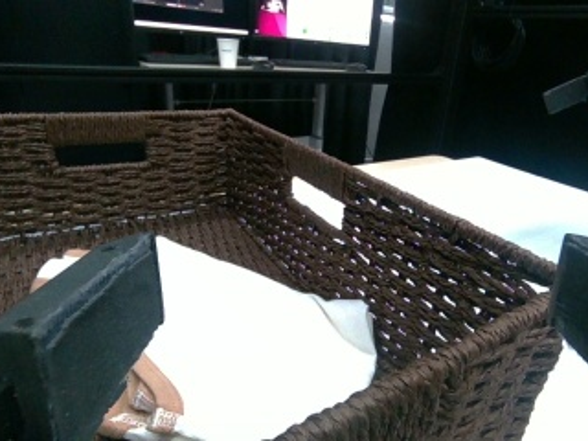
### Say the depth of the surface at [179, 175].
436 mm

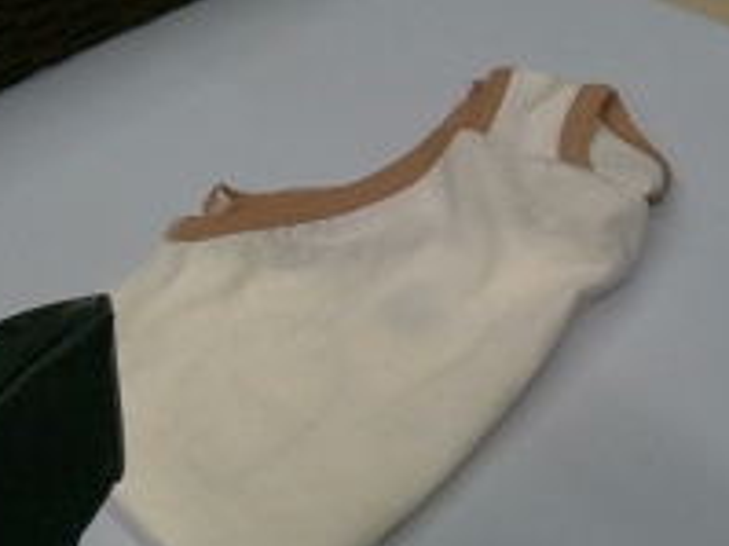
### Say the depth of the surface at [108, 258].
339 mm

